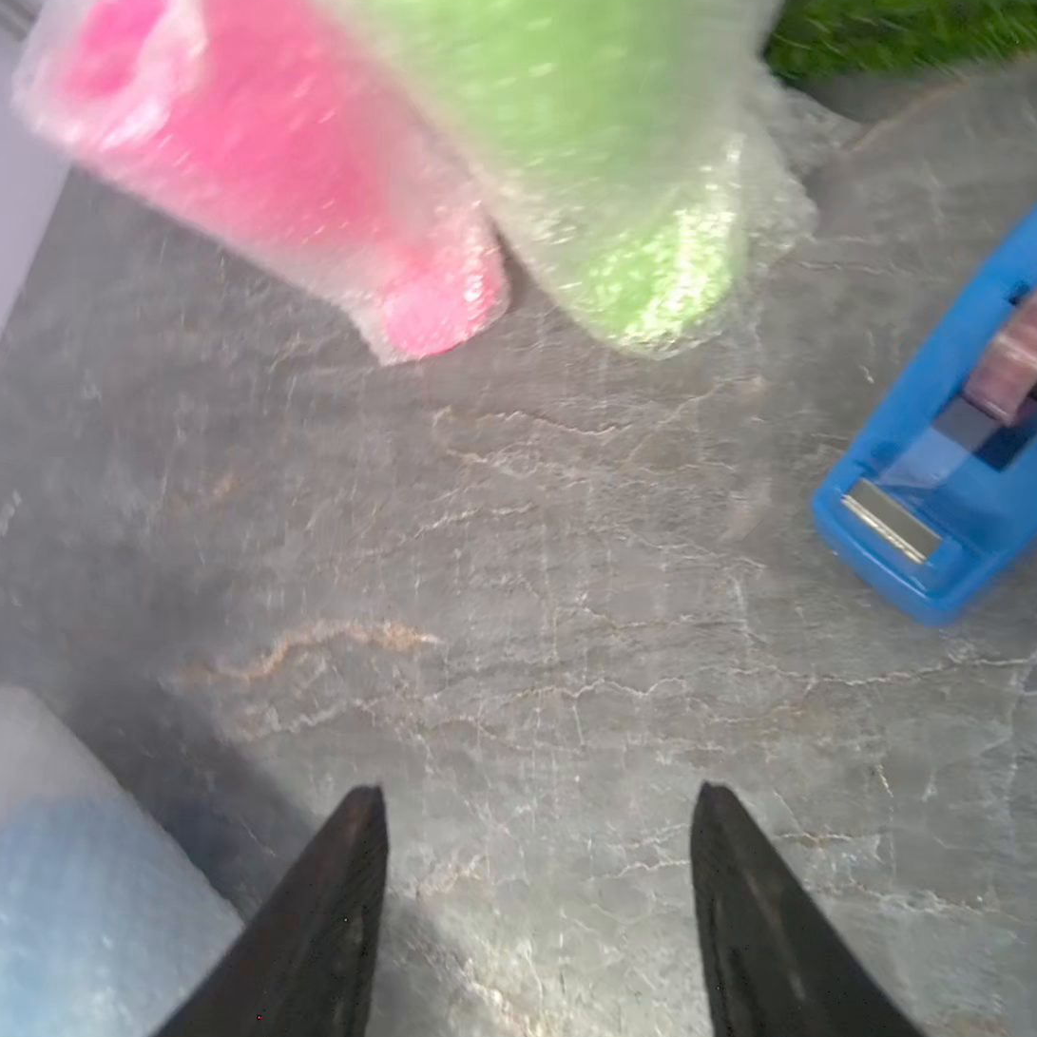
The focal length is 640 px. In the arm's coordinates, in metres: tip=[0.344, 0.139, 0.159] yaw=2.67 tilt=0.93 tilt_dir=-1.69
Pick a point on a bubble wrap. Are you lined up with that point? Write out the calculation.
Bubble wrap: pixel (189, 79)
Where the gripper would land if lowered vertically: (713, 785)
Error right in the picture: about -0.097 m
Error up in the picture: about 0.169 m
Picture right, in the arm's axes = (cos(yaw), sin(yaw)) = (cos(2.67), sin(2.67)) = (-0.891, 0.454)
Picture up, in the arm's axes = (-sin(yaw), cos(yaw)) = (-0.454, -0.891)
Move = error right * picture right + error up * picture up = -0.097 * (-0.891, 0.454) + 0.169 * (-0.454, -0.891) = (0.010, -0.195) m
Target = tip + move = (0.344, 0.139) + (0.010, -0.195) = (0.354, -0.056) m
Distance to move = sqrt(0.010^2 + (-0.195)^2) = 0.195 m
Lined up (within 0.02 m)? 0.195 >= 0.02, so no
